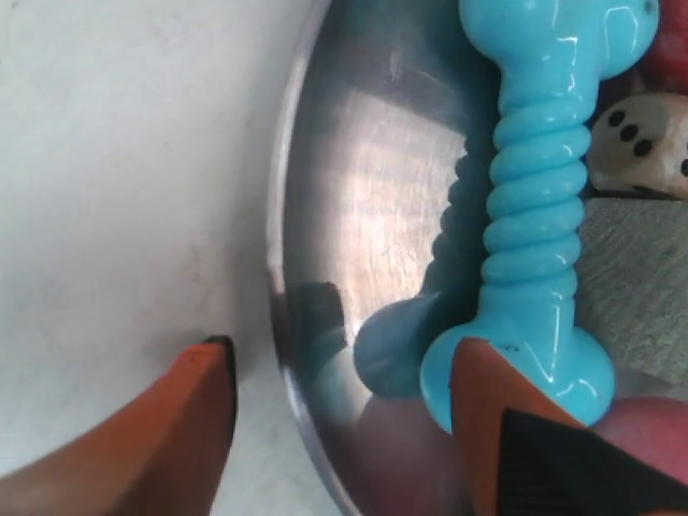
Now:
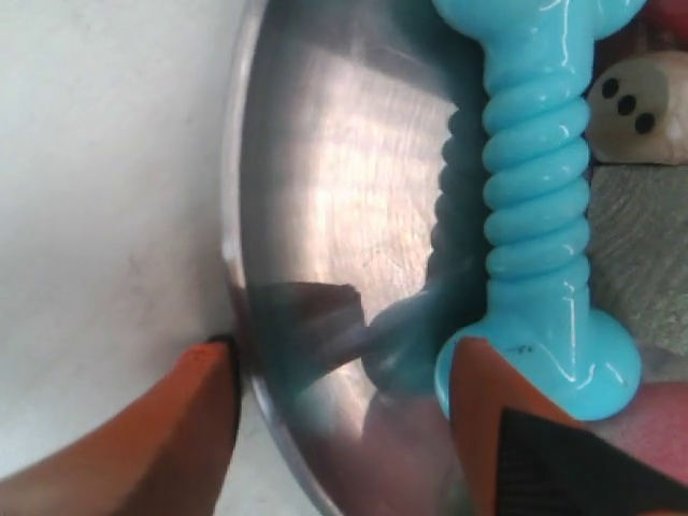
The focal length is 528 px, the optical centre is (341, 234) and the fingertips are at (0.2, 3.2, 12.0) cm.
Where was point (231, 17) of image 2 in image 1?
[290, 30]
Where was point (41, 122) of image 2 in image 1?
[121, 122]
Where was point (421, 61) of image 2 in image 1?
[445, 84]
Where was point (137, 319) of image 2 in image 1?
[195, 305]
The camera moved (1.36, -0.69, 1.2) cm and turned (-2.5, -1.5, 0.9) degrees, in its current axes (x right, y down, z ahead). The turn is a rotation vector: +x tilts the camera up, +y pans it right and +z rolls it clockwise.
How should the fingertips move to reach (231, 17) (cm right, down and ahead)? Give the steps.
In image 1: (290, 30)
Lens distortion: small
Without the rotation = (290, 30) rotated by (2.5, 1.5, -0.9) degrees = (300, 4)
Parallax in x = 300 - 231 = 69 px
Pixels from centre = 300 - 341 = -41 px
Depth = (focal length * move right - pixels from centre * move ahead) / parallax = (528 * 1.36 - (-41) * 1.2) / 69 = (718.08 - (-49.2)) / 69 = 767.28 / 69 = 11.1 cm
Right of the camera = (x - centre x) * depth / focal length = (231 - 341) * 11.1 / 528 = -2.3 cm
Down from the camera = (y - centre y) * depth / focal length = (17 - 234) * 11.1 / 528 = -4.6 cm
From the fingertips = (right, down, depth) - fingertips = (-2.3, -4.6, 11.1) - (0.2, 3.2, 12.0) = (-2.5, -7.8, -0.9) cm
Would closing now pinch that exact spot? no
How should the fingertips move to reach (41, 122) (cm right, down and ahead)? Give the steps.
In image 1: (121, 122)
Lens distortion: small
Without the rotation = (121, 122) rotated by (2.5, 1.5, -0.9) degrees = (133, 102)
Parallax in x = 133 - 41 = 92 px
Pixels from centre = 133 - 341 = -208 px
Depth = (focal length * move right - pixels from centre * move ahead) / parallax = (528 * 1.36 - (-208) * 1.2) / 92 = (718.08 - (-249.6)) / 92 = 967.68 / 92 = 10.5 cm
Right of the camera = (x - centre x) * depth / focal length = (41 - 341) * 10.5 / 528 = -6.0 cm
Down from the camera = (y - centre y) * depth / focal length = (122 - 234) * 10.5 / 528 = -2.2 cm
From the fingertips = (right, down, depth) - fingertips = (-6.0, -2.2, 10.5) - (0.2, 3.2, 12.0) = (-6.2, -5.4, -1.5) cm
Would closing now pinch that exact spot? no
